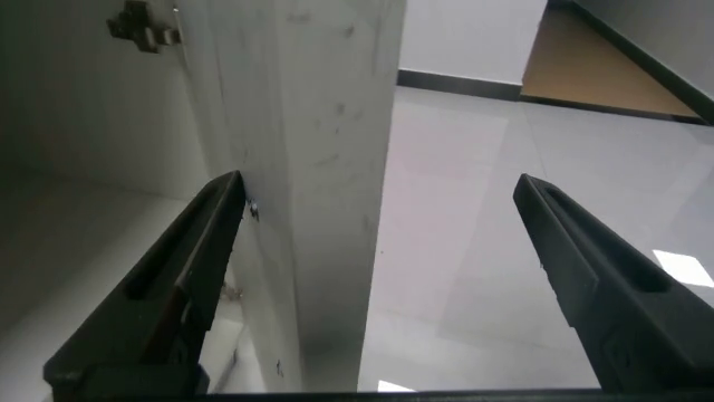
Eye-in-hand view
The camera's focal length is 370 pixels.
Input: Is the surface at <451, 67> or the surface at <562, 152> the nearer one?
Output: surface at <562, 152>
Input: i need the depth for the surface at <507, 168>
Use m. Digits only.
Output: 1.14
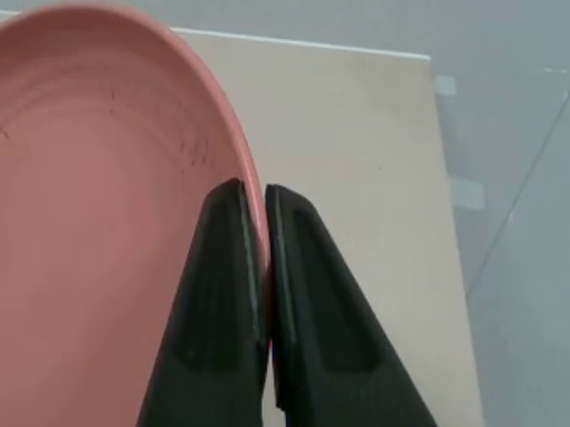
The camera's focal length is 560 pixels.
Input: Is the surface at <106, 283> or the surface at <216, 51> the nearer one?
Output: surface at <106, 283>
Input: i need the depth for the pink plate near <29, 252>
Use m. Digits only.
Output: 0.16
